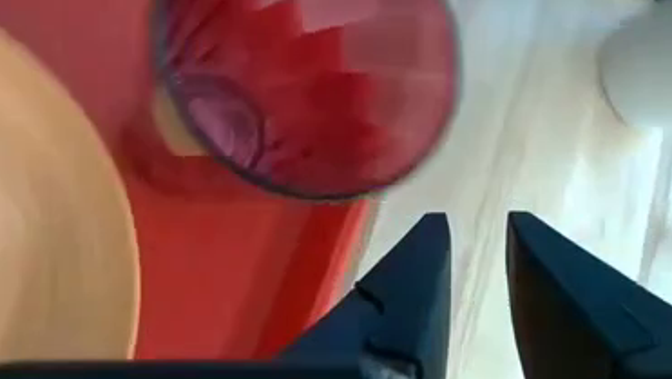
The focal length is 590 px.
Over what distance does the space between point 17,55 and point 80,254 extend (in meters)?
0.085

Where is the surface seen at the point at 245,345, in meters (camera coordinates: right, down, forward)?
(-0.042, 0.075, 0.305)

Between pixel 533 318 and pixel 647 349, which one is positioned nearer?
pixel 647 349

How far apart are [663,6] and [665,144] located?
0.130 meters

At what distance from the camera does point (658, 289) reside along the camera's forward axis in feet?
1.441

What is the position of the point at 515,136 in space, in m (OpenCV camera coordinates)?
(0.125, -0.036, 0.395)

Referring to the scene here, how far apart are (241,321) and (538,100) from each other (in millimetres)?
253

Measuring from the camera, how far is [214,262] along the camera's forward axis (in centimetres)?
30.3

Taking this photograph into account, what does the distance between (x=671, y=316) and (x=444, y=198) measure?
30.4cm

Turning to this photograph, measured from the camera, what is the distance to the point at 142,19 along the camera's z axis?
0.986ft

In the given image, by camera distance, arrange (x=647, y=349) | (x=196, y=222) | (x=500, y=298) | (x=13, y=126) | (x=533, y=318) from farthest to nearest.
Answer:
1. (x=500, y=298)
2. (x=196, y=222)
3. (x=13, y=126)
4. (x=533, y=318)
5. (x=647, y=349)

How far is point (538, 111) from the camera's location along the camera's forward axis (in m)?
0.407

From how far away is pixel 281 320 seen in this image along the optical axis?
305 mm

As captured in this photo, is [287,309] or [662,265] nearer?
[287,309]

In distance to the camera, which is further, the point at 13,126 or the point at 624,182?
the point at 624,182

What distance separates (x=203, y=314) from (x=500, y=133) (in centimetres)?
21.9

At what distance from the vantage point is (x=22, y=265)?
0.269 m

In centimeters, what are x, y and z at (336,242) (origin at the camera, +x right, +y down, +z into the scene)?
(0.1, 2.6, 30.7)

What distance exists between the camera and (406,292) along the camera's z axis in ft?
0.240

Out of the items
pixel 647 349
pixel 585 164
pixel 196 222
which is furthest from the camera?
pixel 585 164

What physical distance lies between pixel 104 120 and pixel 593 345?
0.268m

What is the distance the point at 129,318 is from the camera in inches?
10.00

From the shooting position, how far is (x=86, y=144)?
266 mm
